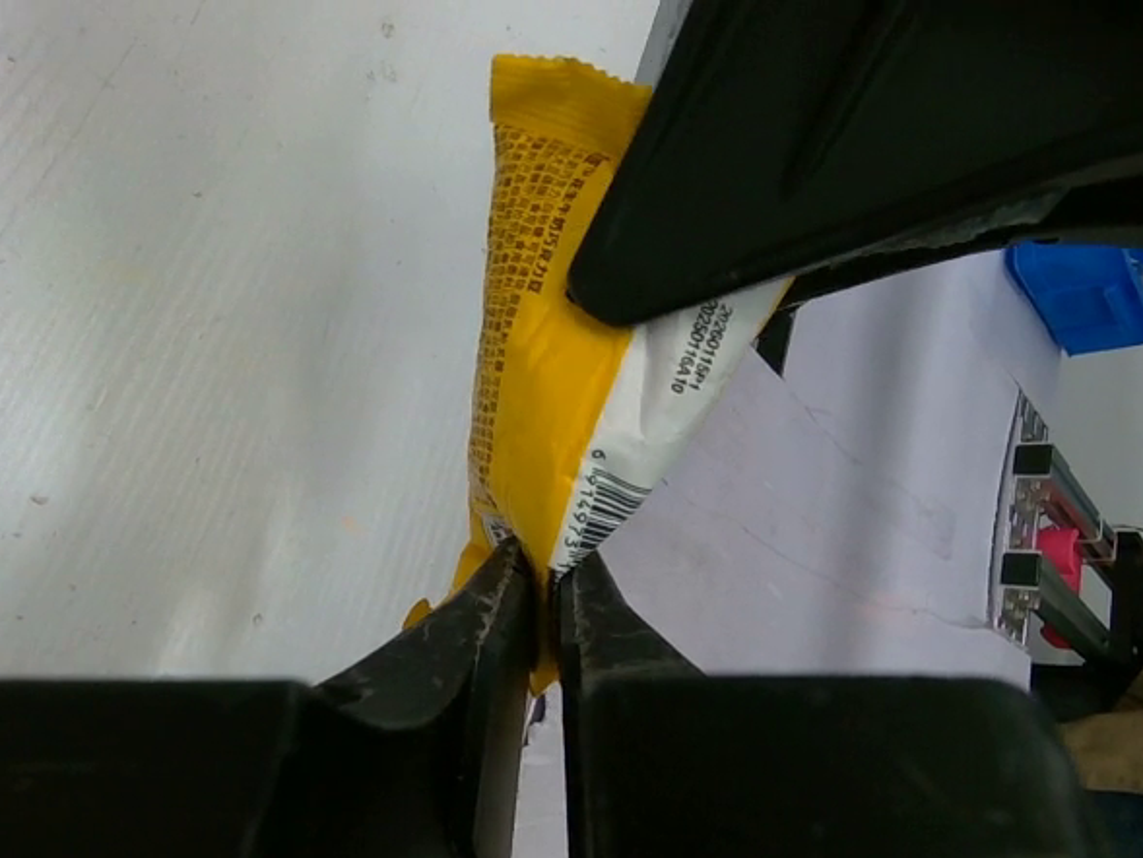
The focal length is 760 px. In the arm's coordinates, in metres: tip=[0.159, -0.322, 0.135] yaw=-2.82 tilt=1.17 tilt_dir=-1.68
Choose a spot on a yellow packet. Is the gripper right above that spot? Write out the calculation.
Yellow packet: at (587, 406)
Spot straight below the gripper: (293, 556)
Error right in the image ~ -0.015 m, ignoring height (the point only appears right of the landing spot because of the viewpoint)
Error up in the image ~ 0.025 m
Image right, in the arm's axes = (cos(yaw), sin(yaw)) = (cos(-2.82), sin(-2.82)) = (-0.949, -0.316)
Image up, in the arm's axes = (-sin(yaw), cos(yaw)) = (0.316, -0.949)
Move = error right * image right + error up * image up = -0.015 * (-0.949, -0.316) + 0.025 * (0.316, -0.949) = (0.022, -0.019) m
Goal = tip + move = (0.159, -0.322) + (0.022, -0.019) = (0.181, -0.341) m
Length of the move = sqrt(0.022**2 + (-0.019)**2) = 0.029 m
Lined up (within 0.02 m)? 0.029 >= 0.02, so no
